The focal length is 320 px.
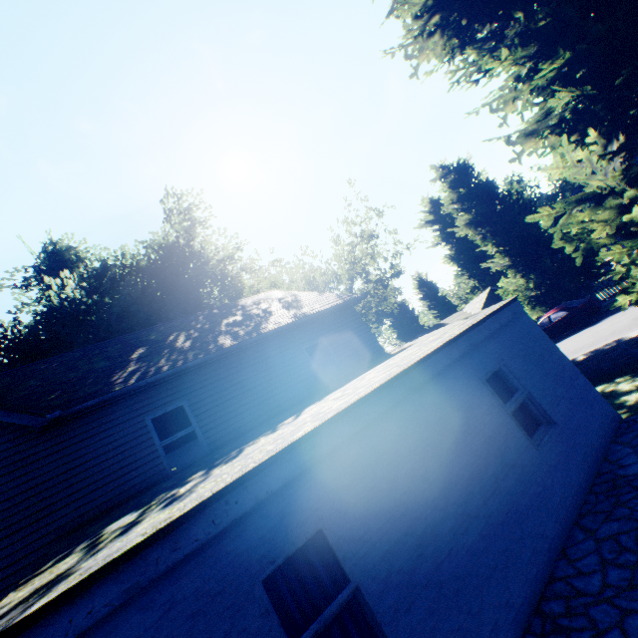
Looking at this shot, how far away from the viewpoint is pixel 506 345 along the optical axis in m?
7.03

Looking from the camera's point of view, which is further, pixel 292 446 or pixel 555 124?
pixel 555 124

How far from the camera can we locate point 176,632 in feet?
9.54

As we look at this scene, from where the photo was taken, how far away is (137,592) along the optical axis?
9.68 ft

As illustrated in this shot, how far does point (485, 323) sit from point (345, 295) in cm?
707

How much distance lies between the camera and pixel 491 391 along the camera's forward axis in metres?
6.07

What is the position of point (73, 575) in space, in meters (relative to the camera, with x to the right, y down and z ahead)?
(-2.32, 2.42, 3.01)

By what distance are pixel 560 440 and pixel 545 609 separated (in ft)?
9.73

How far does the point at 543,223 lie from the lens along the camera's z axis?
7.57 meters

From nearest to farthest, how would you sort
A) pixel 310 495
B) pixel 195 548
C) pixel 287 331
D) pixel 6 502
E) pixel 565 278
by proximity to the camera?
pixel 195 548
pixel 310 495
pixel 6 502
pixel 287 331
pixel 565 278

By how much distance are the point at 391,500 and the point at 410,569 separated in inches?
29.4

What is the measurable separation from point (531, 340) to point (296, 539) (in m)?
6.82

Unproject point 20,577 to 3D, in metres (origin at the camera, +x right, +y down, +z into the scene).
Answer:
(-5.61, 4.86, 6.00)

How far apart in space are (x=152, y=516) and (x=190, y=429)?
480 cm

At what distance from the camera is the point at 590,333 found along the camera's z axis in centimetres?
1631

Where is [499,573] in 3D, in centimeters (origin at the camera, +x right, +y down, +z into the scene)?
(243, 342, 429)

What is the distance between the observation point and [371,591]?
11.9ft

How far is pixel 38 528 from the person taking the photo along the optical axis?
642 cm

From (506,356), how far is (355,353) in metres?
5.61

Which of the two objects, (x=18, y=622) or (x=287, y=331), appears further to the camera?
(x=287, y=331)

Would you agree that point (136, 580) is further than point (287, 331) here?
No

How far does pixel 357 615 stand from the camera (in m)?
3.69

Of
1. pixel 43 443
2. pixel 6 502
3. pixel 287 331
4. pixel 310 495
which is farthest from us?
pixel 287 331
